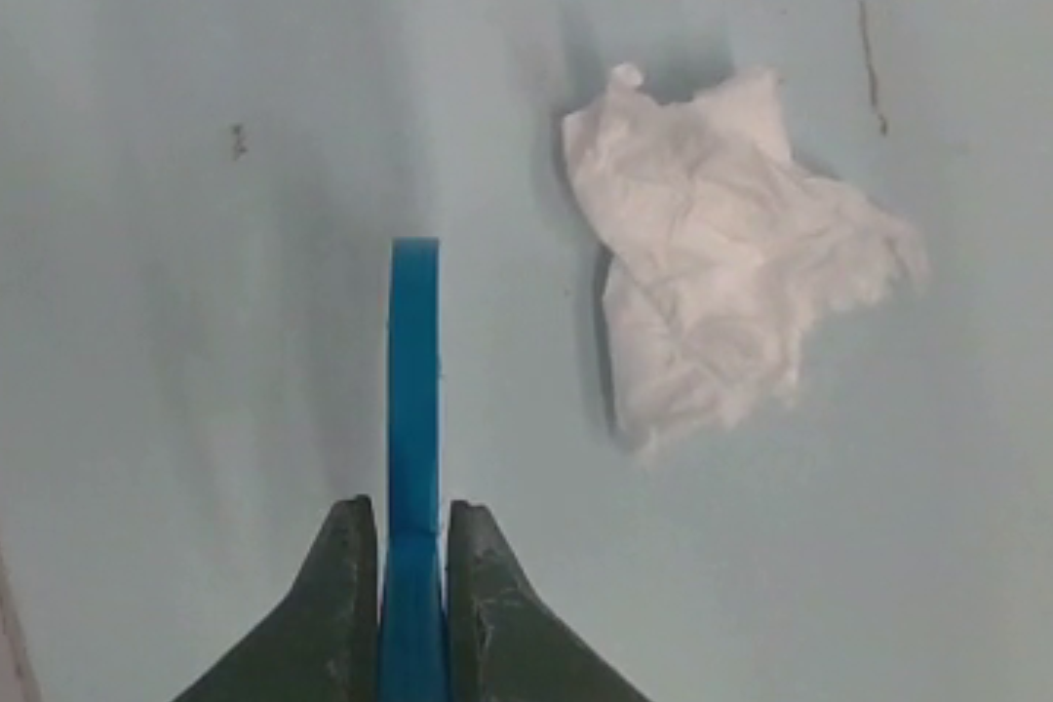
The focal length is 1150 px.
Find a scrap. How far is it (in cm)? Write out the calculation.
Position in the image: (732, 253)
Edges: (569, 115), (801, 371)
Size in the image = √((801 − 569)² + (371 − 115)²) = 345 px
Actual size ≈ 7.1 cm
Depth = focal length × actual size / size in the image = 1150 × 7.1 / 345 = 23.7 cm
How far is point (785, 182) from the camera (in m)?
0.223
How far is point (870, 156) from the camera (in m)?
0.220
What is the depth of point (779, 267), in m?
0.229
